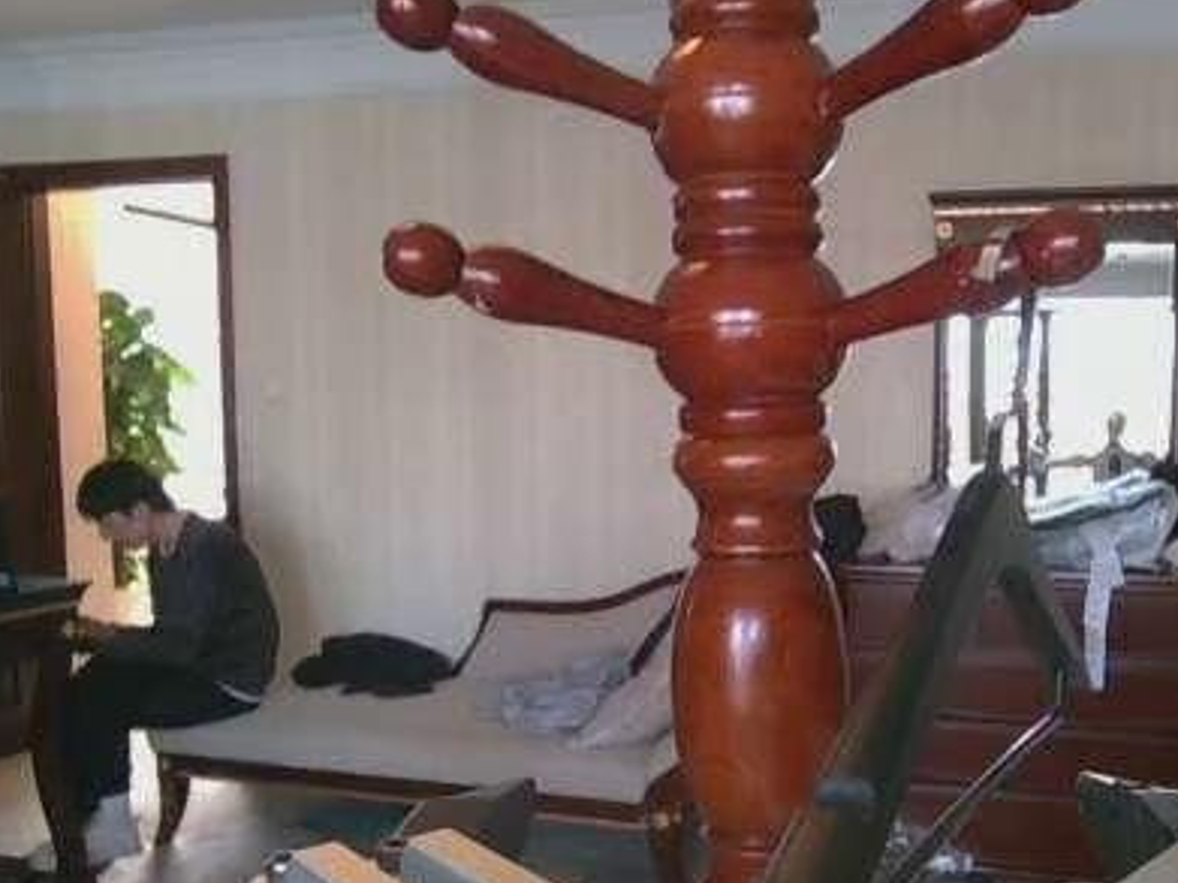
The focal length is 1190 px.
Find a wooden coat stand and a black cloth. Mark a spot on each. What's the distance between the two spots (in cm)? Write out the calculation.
Wooden coat stand: pixel (751, 323), depth ≈ 50.3 cm
Black cloth: pixel (215, 619), depth ≈ 334.2 cm
Difference across the image ≈ 154.8 cm
Depth difference = 334.2 - 50.3 = 283.9 cm
Distance = √(difference across the image² + depth difference²) = √(154.8² + 283.9²) = 323.4 cm
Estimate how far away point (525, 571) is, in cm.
393.3
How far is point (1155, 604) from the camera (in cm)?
298.4
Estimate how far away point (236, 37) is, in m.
3.96
